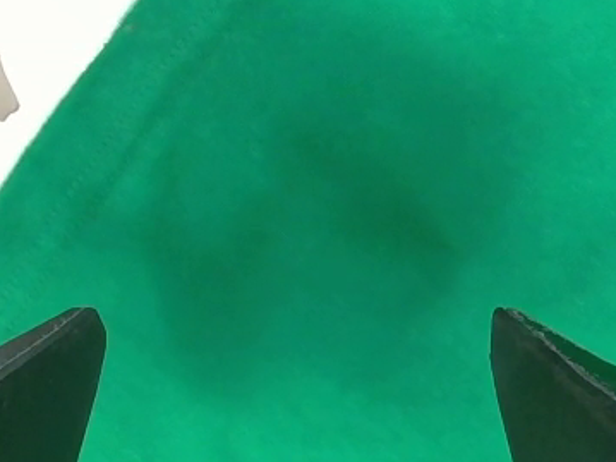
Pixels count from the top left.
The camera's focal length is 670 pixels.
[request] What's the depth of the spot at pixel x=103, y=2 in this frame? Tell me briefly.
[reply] It's about 6.1 inches away.
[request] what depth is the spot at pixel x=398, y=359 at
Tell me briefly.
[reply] 7.1 inches.
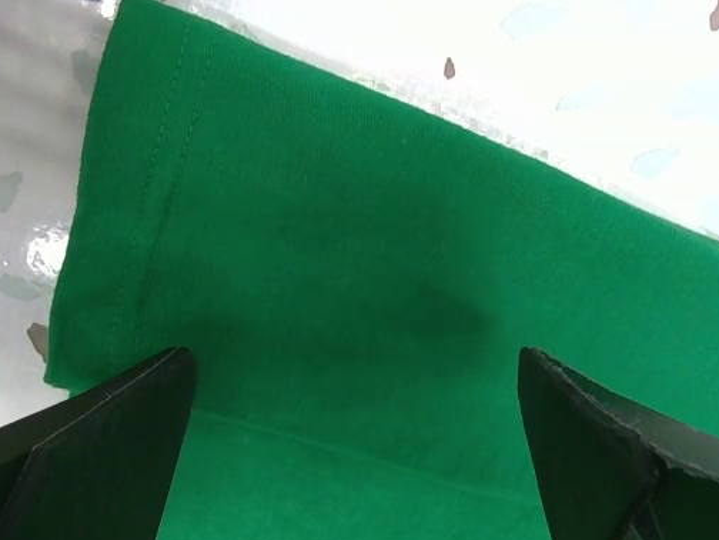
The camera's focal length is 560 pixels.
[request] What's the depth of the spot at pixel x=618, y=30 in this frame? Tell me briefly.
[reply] It's about 5.8 inches away.
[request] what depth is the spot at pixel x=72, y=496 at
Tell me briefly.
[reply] 3.6 inches.
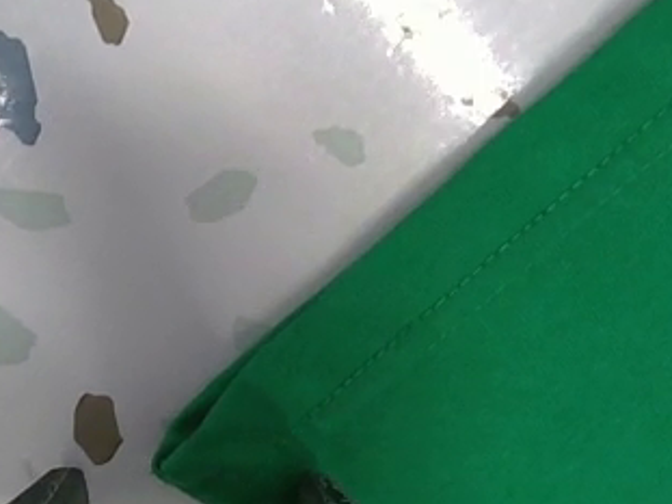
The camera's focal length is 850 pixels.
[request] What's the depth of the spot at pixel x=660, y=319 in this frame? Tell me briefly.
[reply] It's about 5.8 inches away.
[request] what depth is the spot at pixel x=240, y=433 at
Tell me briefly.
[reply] 5.6 inches.
